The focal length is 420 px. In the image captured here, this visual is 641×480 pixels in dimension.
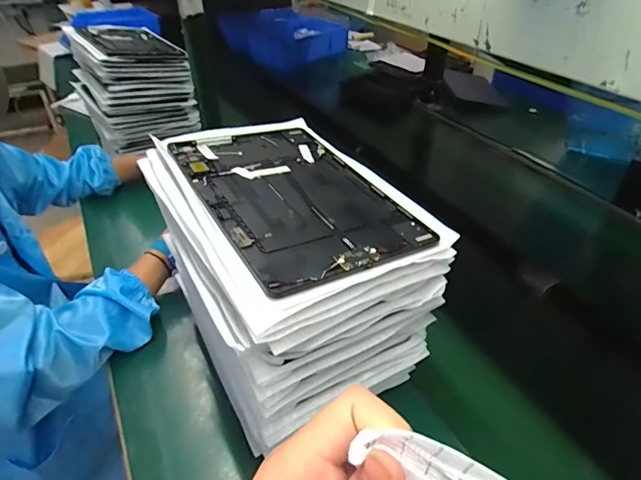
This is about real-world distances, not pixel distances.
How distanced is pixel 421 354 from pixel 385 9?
347mm

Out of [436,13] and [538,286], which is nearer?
[436,13]

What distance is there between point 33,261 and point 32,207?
0.211 meters

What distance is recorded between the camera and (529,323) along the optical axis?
1081mm

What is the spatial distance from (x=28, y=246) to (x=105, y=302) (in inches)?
8.38

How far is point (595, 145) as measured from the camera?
104.0 centimetres

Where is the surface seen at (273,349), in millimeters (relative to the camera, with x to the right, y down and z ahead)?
(-33, 79, 304)

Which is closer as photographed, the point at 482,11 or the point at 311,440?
the point at 311,440

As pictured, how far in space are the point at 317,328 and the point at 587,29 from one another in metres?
0.254

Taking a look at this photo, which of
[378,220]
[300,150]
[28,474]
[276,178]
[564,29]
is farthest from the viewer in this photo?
[28,474]

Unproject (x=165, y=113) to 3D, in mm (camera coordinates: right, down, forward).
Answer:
(-358, -294, 983)

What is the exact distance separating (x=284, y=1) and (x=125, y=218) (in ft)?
6.699

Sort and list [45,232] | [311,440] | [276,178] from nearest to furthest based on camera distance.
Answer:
[311,440] → [276,178] → [45,232]

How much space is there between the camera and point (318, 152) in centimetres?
49.4

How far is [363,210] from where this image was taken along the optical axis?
402 mm

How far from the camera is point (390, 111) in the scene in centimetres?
142.1

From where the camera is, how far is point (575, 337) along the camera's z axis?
1.005 metres

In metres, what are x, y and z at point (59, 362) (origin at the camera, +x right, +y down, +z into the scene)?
(-0.322, 0.151, 0.527)

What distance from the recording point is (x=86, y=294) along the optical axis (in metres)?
0.571

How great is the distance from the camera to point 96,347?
0.544 meters

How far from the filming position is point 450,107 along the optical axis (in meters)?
1.346

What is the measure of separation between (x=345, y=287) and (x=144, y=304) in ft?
1.284
